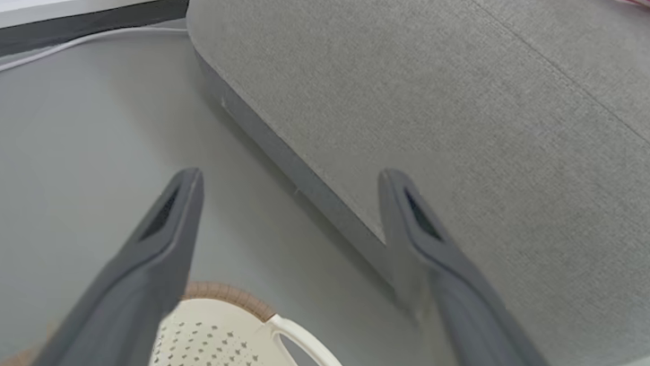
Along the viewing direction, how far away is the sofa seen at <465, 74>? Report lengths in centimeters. The sofa seen at <465, 74> sits about 31.5 cm away.
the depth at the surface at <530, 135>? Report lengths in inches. 12.1 in or so.
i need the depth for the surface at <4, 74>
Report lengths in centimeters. Its depth is about 42.7 cm.
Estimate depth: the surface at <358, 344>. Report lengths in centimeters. I'd say 44.8 cm.
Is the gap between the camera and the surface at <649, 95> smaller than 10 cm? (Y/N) N
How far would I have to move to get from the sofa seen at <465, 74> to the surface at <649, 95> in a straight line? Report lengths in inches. Estimated: 4.5 in.
